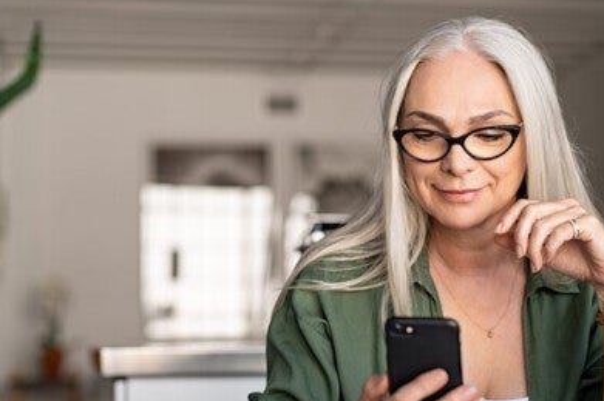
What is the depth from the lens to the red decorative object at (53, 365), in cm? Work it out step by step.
Edges: (52, 346), (52, 380)
True span parallel to the image plane ≈ 25.4 cm
Span in the image = 380 − 346 = 34 px
Focal length ≈ 1370 px
Distance = focal length × true span ÷ span in the image = 1370 × 25.4 ÷ 34 = 1023.5 cm
